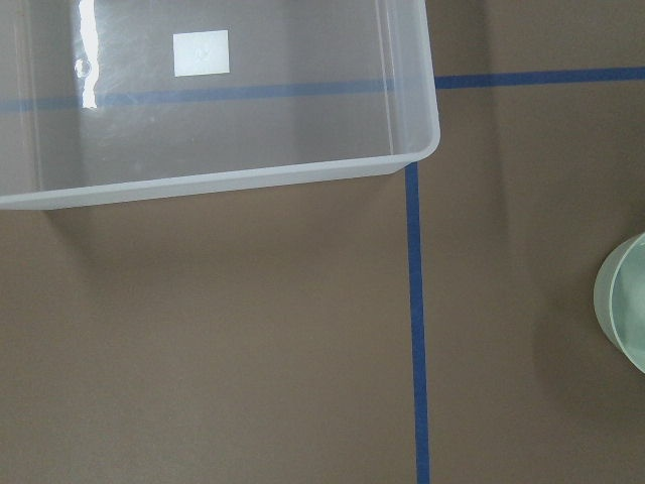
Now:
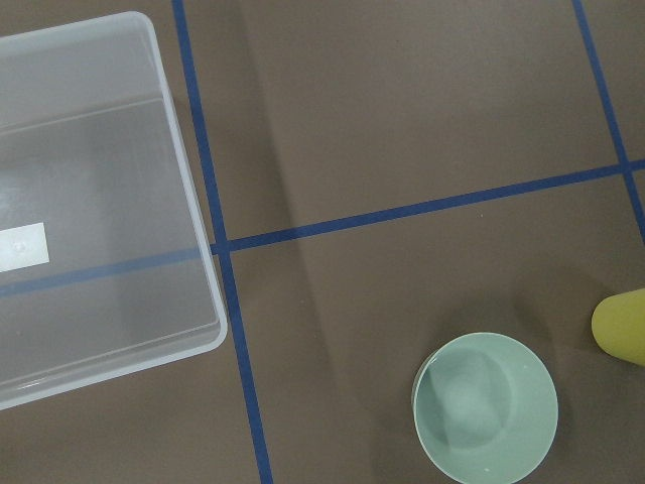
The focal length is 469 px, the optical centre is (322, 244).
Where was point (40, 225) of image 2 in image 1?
[225, 32]
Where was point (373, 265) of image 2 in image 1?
[576, 130]
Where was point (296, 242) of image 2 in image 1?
[492, 90]
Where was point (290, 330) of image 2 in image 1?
[469, 185]
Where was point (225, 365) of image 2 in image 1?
[392, 209]
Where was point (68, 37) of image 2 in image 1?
out of view
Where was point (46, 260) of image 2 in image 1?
[227, 70]
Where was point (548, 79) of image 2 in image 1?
out of view
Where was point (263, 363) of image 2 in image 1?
[433, 215]
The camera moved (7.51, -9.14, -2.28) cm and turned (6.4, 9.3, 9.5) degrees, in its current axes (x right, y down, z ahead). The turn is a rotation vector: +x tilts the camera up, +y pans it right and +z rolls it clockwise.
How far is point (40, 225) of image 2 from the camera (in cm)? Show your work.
Match in image 1: (225, 32)
Lens distortion: small
Corrected for the turn = (225, 32) rotated by (-6.4, -9.3, -9.5) degrees = (118, 108)
Disparity in y = 108 - 225 = -117 px
Pixels from centre = 108 - 244 = -136 px
Depth = (focal length × move down - pixels from centre × move ahead) / disparity = (469 × (-9.14) - (-136) × (-2.28)) / (-117) = (-4286.66 - 310.08) / (-117) = -4596.74 / (-117) = 39.3 cm
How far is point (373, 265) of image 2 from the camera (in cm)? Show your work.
Match in image 1: (576, 130)
Lens distortion: small
Corrected for the turn = (576, 130) rotated by (-6.4, -9.3, -9.5) degrees = (465, 159)
Disparity in y = 159 - 265 = -106 px
Pixels from centre = 159 - 244 = -85 px
Depth = (focal length × move down - pixels from centre × move ahead) / disparity = (469 × (-9.14) - (-85) × (-2.28)) / (-106) = (-4286.66 - 193.8) / (-106) = -4480.46 / (-106) = 42.3 cm
